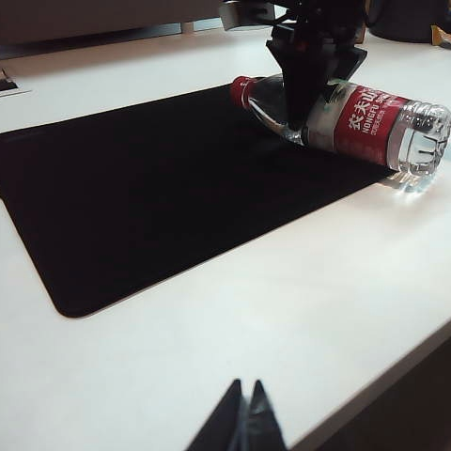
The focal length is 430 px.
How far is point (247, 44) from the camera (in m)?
0.74
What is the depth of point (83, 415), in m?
0.21
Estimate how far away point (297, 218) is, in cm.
34.2
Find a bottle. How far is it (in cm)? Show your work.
Pixel: (380, 127)
Endpoints: (329, 150), (347, 82)
Size in pixels = sqrt((347 - 329)**2 + (150 - 82)**2) = 70 px
True size ~ 6.3 cm
Depth = focal length * true size / size in pixels = 430 * 6.3 / 70 = 38.7 cm
